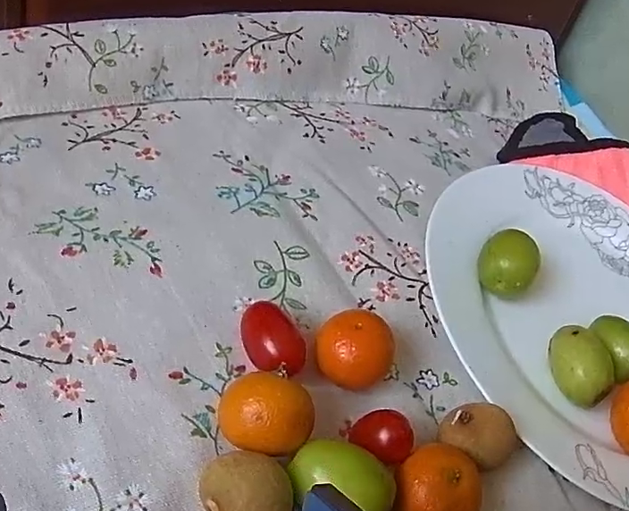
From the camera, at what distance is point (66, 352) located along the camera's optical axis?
22.0 cm

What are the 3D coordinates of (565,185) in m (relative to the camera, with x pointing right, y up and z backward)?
(0.147, 0.043, -0.369)

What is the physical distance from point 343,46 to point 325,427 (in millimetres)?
239

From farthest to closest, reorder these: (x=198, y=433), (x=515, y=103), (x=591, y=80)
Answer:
(x=591, y=80)
(x=515, y=103)
(x=198, y=433)

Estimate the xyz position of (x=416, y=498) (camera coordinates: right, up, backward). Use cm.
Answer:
(3.5, -7.7, -20.4)

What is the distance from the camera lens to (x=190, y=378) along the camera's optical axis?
0.752ft

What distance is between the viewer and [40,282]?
0.233 m

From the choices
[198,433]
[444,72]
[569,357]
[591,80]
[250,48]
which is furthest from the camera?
[591,80]

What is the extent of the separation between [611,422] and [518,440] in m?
0.047

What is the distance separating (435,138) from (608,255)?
0.123m

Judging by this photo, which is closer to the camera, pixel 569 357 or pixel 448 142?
pixel 569 357

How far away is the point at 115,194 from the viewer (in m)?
0.279

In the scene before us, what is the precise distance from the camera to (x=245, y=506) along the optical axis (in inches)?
7.13

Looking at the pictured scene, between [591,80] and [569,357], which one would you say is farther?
[591,80]

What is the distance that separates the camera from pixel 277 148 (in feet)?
1.100

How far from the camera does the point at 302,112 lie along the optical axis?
14.55 inches

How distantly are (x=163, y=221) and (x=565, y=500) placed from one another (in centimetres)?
20.1

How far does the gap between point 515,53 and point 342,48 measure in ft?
0.546

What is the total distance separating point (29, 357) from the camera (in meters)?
0.213

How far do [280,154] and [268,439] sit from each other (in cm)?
17.0

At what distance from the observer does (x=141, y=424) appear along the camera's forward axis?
210mm

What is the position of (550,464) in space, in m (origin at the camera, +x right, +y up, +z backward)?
(0.094, -0.076, -0.236)

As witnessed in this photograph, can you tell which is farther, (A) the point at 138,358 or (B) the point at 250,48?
(B) the point at 250,48
